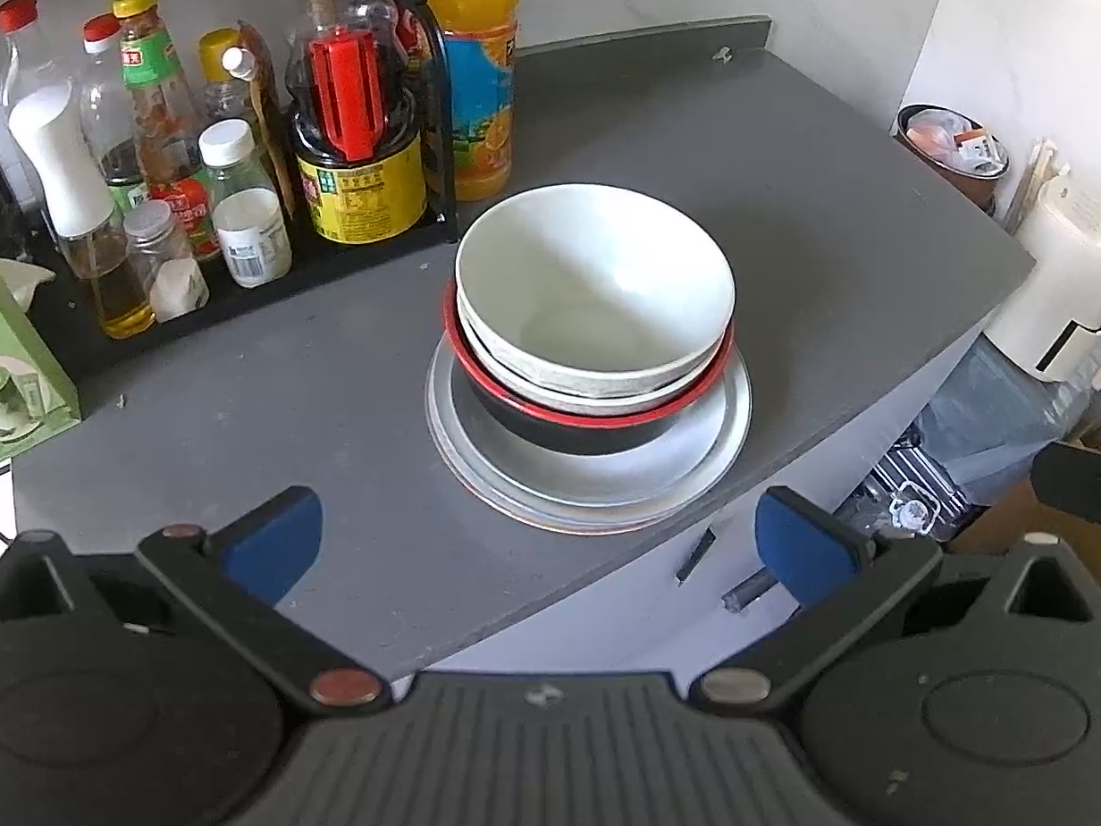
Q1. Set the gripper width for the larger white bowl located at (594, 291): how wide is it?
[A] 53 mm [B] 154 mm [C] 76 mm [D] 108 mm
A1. [B]

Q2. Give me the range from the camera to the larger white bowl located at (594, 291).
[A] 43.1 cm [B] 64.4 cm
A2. [A]

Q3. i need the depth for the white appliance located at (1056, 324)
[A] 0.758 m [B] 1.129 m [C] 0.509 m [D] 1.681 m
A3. [A]

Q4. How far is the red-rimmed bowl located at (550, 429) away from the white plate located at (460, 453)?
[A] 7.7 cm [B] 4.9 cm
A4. [A]

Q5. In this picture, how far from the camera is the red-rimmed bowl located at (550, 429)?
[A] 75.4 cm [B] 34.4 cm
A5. [B]

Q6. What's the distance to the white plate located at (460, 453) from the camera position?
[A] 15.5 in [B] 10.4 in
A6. [A]

